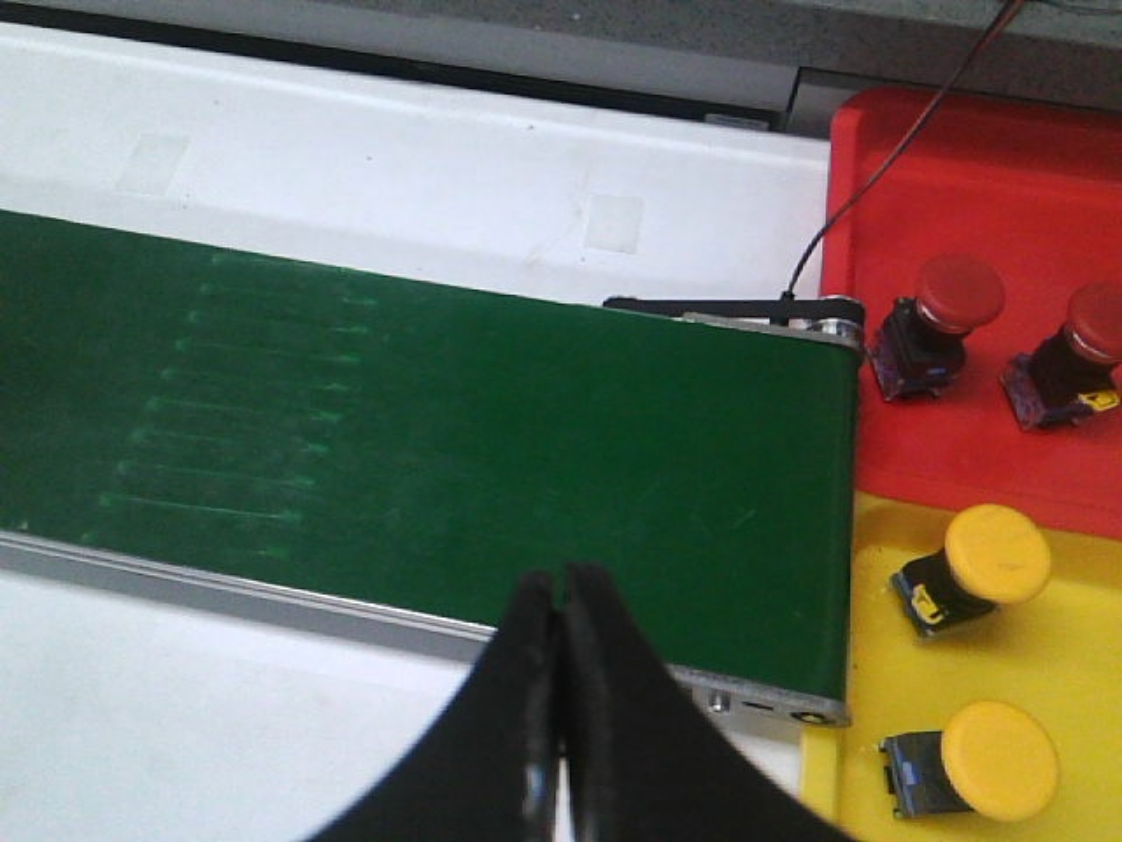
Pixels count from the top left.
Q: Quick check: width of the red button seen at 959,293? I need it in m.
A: I'd put it at 0.035 m.
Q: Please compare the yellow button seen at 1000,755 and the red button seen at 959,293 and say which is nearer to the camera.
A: That would be the yellow button.
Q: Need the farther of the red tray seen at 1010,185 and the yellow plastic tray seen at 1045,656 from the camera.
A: That's the red tray.
